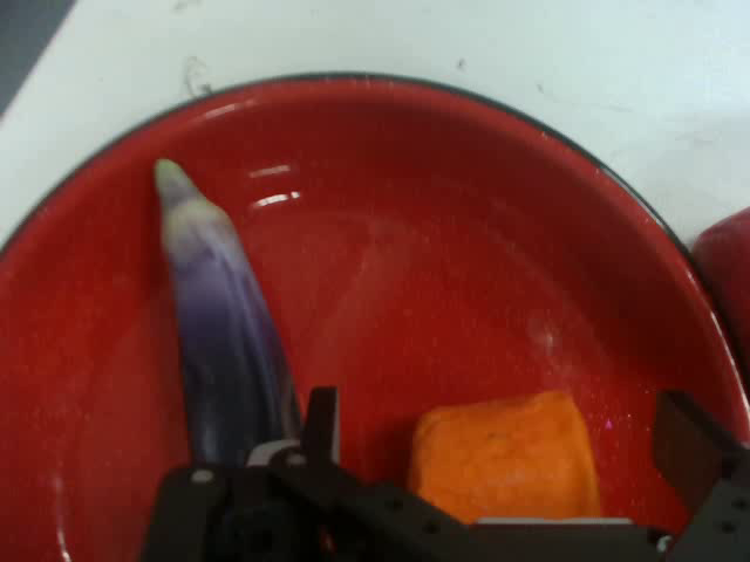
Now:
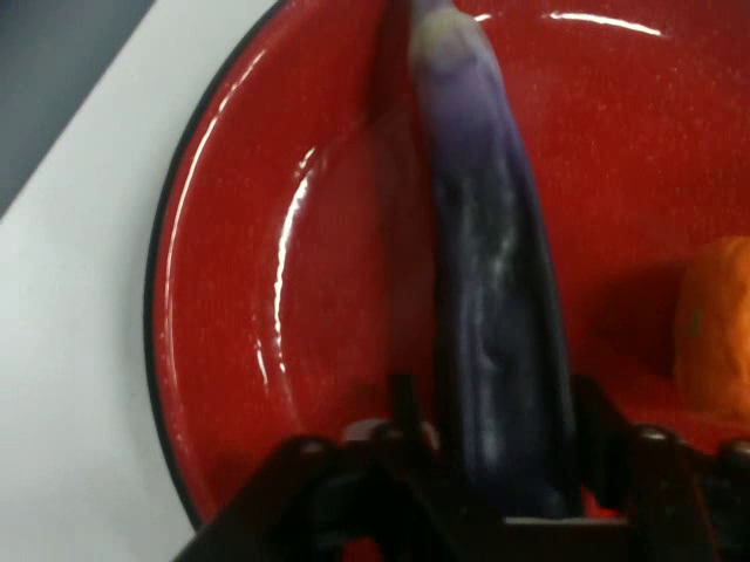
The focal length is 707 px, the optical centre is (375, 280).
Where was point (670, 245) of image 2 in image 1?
[432, 391]
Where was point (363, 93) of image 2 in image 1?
[140, 271]
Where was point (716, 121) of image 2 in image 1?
[468, 268]
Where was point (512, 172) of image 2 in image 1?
[248, 355]
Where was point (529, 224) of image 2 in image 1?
[264, 404]
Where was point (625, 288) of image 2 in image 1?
[391, 436]
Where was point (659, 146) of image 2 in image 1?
[417, 297]
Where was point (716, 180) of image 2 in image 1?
[471, 325]
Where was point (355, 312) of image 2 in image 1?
[141, 482]
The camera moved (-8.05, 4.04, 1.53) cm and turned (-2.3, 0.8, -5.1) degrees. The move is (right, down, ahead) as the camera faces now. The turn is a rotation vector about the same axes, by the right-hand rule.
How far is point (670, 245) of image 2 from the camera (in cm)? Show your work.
Same point in image 1: (432, 391)
Lens distortion: small
With the camera's turn undone = (432, 391) rotated by (2.3, -0.8, 5.1) degrees = (413, 366)
Parallax in x = 413 - 670 = -257 px
Pixels from centre = 413 - 375 = 38 px
Depth = (focal length * move right - pixels from centre * move ahead) / parallax = (707 * (-8.05) - 38 * 1.53) / (-257) = (-5691.35 - 58.14) / (-257) = -5749.49 / (-257) = 22.4 cm
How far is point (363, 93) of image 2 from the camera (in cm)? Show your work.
Same point in image 1: (140, 271)
Lens distortion: small
With the camera's turn undone = (140, 271) rotated by (2.3, -0.8, 5.1) degrees = (132, 221)
Parallax in x = 132 - 363 = -231 px
Pixels from centre = 132 - 375 = -243 px
Depth = (focal length * move right - pixels from centre * move ahead) / parallax = (707 * (-8.05) - (-243) * 1.53) / (-231) = (-5691.35 - (-371.79)) / (-231) = -5319.56 / (-231) = 23.0 cm
